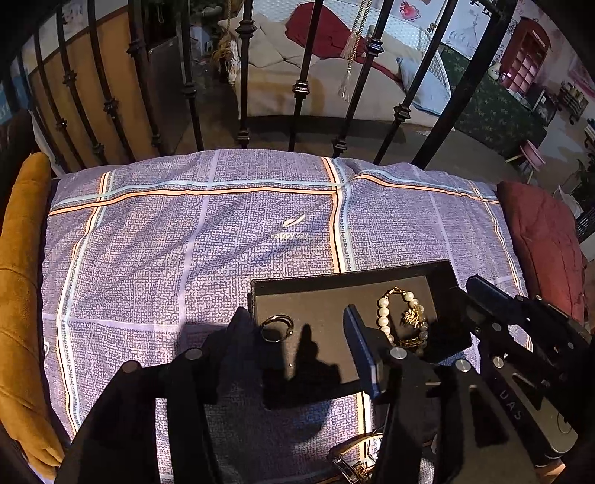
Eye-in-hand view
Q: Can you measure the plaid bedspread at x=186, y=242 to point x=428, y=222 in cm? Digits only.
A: 29.3
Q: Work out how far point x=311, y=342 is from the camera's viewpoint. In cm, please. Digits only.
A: 18.8
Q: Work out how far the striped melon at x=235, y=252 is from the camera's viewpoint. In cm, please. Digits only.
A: not in the image
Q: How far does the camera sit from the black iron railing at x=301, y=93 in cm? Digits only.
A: 36.8
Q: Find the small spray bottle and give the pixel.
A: small spray bottle not found
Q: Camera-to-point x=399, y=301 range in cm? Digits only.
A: 21.6
